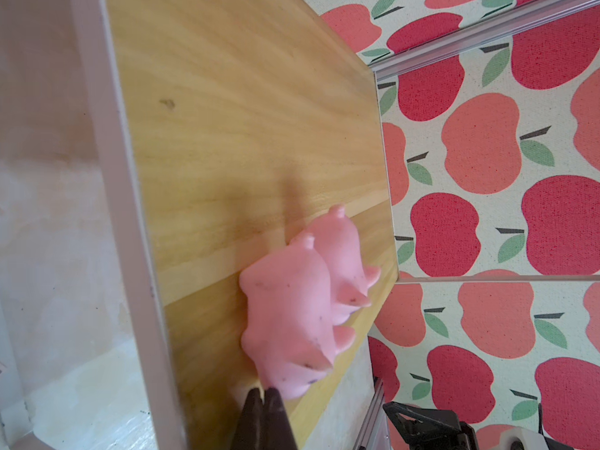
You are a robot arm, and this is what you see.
The point at (281, 430) sits 7.2 cm from the camera.
Along the camera's viewing axis, the point at (458, 171) is 70.1 cm out.
In camera coordinates, the point at (200, 384) has a depth of 7.9 cm.
Depth-wise, the point at (492, 317) exceeds the point at (21, 411) by 56.1 cm.
Comparing the point at (320, 87) and the point at (329, 229), the more distant object is the point at (320, 87).
In the real scene, the point at (281, 430) and the point at (458, 171) are separated by 73.2 cm, point to point.
